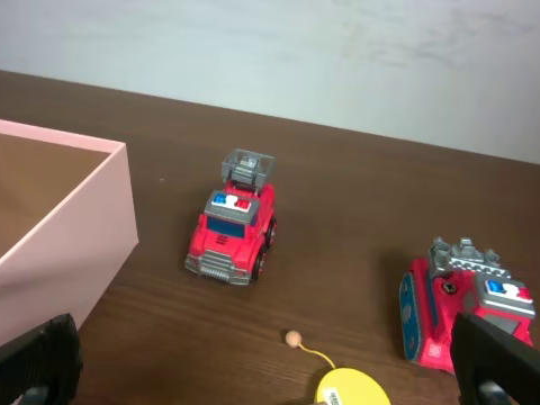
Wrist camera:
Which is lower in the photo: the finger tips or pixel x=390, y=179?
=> The finger tips.
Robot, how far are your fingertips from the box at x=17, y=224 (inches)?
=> 13.1 inches.
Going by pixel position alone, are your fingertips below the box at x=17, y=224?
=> Yes.
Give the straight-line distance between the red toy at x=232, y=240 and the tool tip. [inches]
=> 7.8 inches.
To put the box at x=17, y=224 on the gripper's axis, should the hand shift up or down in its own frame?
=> Down.
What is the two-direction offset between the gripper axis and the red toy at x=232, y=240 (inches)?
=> Left: 0.8 inches, then down: 3.1 inches.
